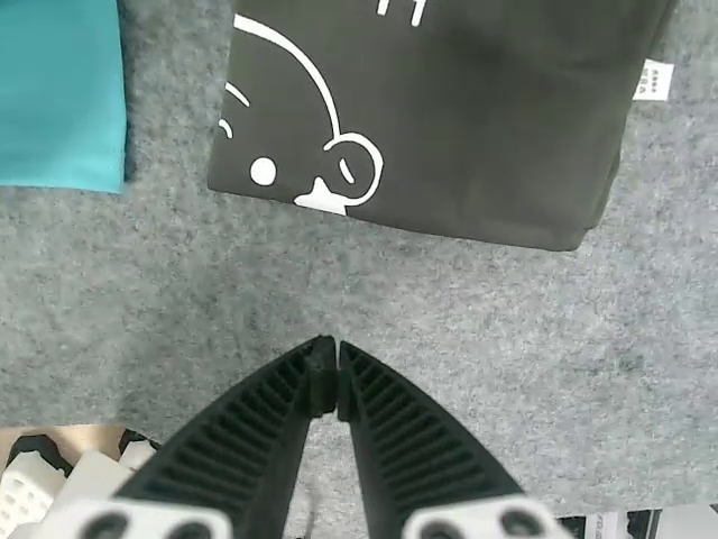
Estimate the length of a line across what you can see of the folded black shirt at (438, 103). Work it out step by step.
Physical span ≈ 15.3 cm
Opposite edges: (227, 78), (623, 126)
Span in the image = √((623 - 227)² + (126 - 78)²) = 399 px
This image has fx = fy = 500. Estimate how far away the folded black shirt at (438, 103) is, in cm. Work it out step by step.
Depth = focal length · physical span / span in the image = 500 · 15.3 / 399 = 19.2 cm
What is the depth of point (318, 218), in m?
0.23
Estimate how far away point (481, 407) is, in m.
0.27
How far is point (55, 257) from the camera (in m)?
0.23
